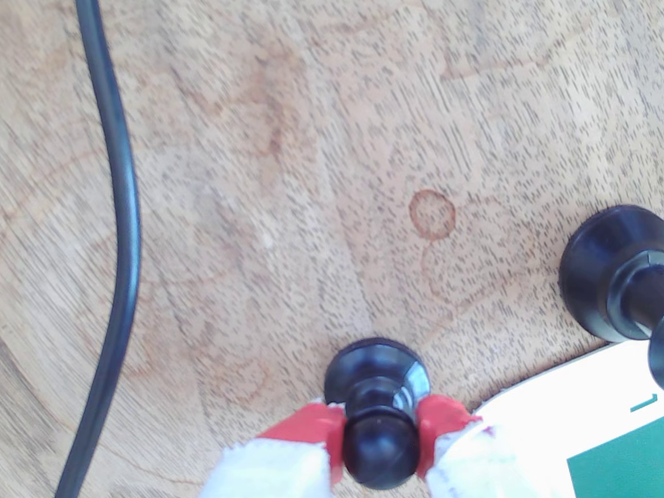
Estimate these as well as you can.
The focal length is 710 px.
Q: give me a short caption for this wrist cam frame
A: Gripper holding a black chess piece
Q: From where this photo was taken, how far away is the chess mat at (545, 423), in metres? Tell me briefly.
A: Close to 0.125 metres.
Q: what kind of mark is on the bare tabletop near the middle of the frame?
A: a small brownish ring stain
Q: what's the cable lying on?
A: The cable is lying on the wooden tabletop.
